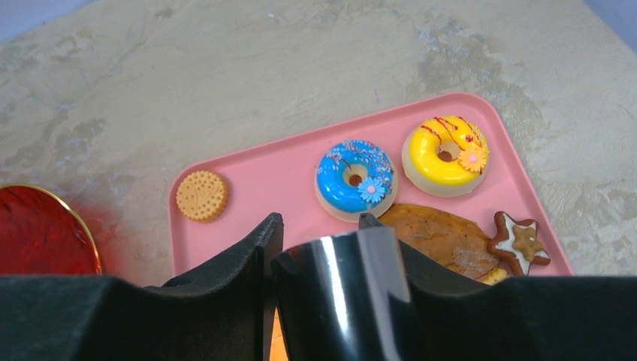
is the yellow doughnut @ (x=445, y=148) close enough for the fingertips if they can only reach 10 centimetres?
A: Yes B: No
B
Getting the shiny metal cup to the round yellow biscuit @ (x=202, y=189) means moving it which way on screen, right or left?
A: right B: left
B
In this photo, which way must the yellow doughnut travel vertically to reach the shiny metal cup: up or down?
A: down B: up
A
With the round yellow biscuit as the destination, does the shiny metal cup travel closer to the camera or farther from the camera?
A: farther B: closer
A
Tell me whether the round yellow biscuit needs to go down or up in the image to reach the shiny metal cup.
A: down B: up
A
